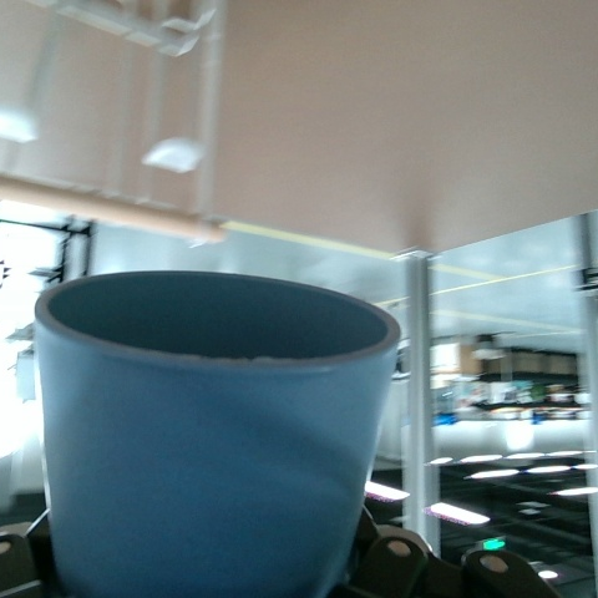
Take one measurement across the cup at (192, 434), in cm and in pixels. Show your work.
Real size ≈ 6.1 cm
Opposite edges: (44, 434), (376, 434)
Size in the image = 376 - 44 = 332 px
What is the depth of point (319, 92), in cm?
42.1
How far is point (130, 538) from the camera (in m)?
0.081
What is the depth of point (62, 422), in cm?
8.2
